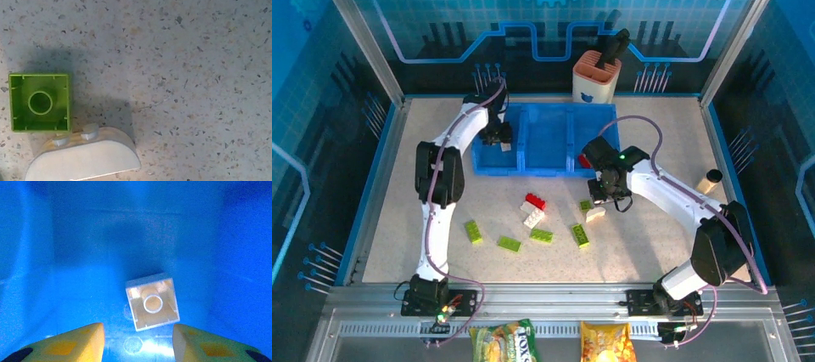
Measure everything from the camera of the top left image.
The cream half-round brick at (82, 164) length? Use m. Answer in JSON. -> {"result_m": 0.057}
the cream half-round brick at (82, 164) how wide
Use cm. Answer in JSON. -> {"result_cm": 2.7}
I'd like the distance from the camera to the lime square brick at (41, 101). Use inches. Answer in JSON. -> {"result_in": 6.9}
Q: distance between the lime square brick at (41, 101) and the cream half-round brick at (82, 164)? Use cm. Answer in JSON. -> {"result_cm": 4.2}
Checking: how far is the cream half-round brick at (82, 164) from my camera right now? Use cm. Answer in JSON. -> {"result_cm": 16.8}
